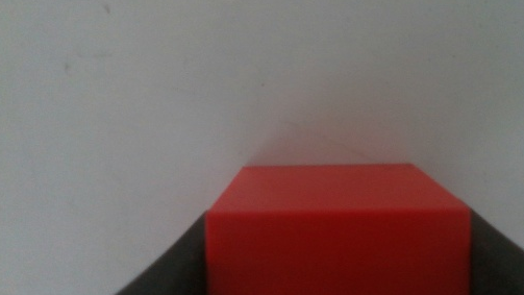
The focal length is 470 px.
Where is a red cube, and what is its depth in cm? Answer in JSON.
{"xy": [338, 239], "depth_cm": 9.5}
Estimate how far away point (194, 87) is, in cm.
13.6
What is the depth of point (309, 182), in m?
0.12
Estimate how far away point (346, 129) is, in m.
0.14
